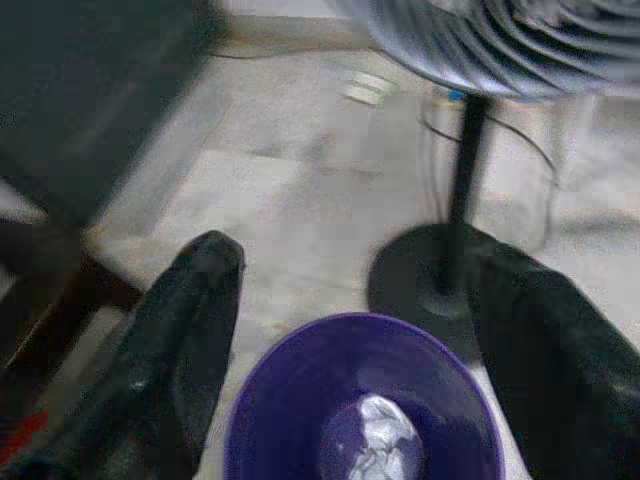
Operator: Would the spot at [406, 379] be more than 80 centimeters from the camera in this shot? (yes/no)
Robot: No.
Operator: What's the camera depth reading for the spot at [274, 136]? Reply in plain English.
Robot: From where the picture was taken, the spot at [274, 136] is about 98.4 centimeters away.
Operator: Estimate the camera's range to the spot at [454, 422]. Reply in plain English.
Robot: The spot at [454, 422] sits 47.8 centimeters from the camera.
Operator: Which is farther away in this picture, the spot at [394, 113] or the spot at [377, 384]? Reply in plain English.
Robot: Of the spot at [394, 113] and the spot at [377, 384], the one with the larger depth is the spot at [394, 113].
